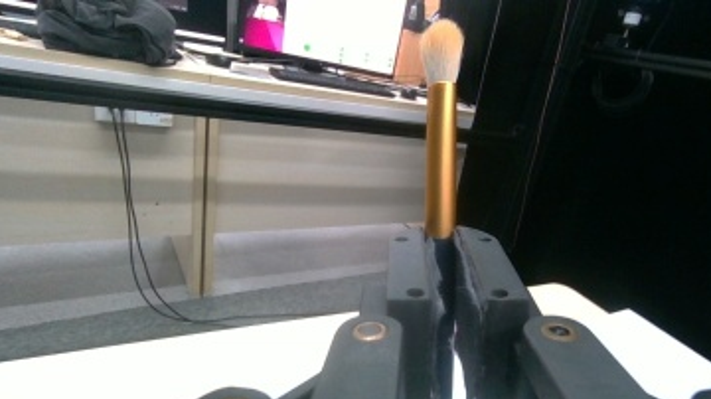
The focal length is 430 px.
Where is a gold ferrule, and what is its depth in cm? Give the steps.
Location: (441, 133)
Edge pixels: (440, 83), (440, 238)
Size in pixels = 238 - 83 = 155 px
Real size ≈ 4.0 cm
Distance from the camera = focal length * real size / size in pixels = 430 * 4.0 / 155 = 11.1 cm
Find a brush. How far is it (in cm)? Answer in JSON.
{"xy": [441, 182], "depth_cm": 10.8}
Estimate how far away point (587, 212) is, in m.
1.38
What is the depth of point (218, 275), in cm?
153.8
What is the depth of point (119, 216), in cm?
119.2
